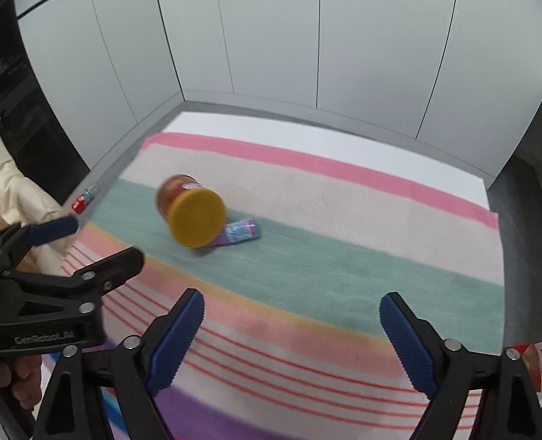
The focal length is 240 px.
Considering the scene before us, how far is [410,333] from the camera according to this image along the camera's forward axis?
2.87 inches

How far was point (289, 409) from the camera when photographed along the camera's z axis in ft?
0.507

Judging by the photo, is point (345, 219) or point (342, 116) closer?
point (345, 219)

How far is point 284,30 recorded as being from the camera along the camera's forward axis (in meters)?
0.765

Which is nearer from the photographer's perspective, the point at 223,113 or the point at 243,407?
the point at 243,407

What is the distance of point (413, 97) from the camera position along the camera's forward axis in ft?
2.406

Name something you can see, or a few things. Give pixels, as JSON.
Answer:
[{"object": "red-edged clear strip", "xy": [541, 362]}]

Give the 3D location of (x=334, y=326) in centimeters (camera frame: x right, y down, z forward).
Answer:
(5.4, 9.2, 19.1)

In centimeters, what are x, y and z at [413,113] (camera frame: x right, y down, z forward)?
(56.1, -43.6, 78.3)

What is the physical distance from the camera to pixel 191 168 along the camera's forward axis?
0.318 m

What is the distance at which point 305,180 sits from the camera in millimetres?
285

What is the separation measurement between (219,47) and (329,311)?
4.088 ft

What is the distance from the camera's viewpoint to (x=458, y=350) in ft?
0.181

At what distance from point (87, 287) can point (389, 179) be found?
0.315 metres

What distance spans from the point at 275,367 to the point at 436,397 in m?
0.161

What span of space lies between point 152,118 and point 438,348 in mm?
1551

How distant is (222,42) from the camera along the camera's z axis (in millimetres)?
929

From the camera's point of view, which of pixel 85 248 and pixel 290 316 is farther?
pixel 85 248
